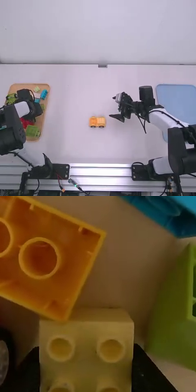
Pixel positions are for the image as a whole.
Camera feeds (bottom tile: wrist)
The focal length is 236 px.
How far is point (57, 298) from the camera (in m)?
0.08
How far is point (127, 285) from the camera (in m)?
0.10
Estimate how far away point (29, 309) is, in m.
0.10
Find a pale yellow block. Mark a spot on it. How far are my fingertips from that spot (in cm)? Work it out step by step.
Where the fingertips would meet: pixel (85, 359), depth ≈ 9.5 cm
Pale yellow block: pixel (86, 368), depth ≈ 7.8 cm
Ahead = object depth − fingertip depth = 7.8 − 9.5 = -1.7 cm
Right of the fingertips ≈ 0.0 cm
Down from the fingertips ≈ -0.3 cm
Distance = √(ahead² + right² + down²) = √((-1.7)² + 0.0² + (-0.3)²) = 1.7 cm
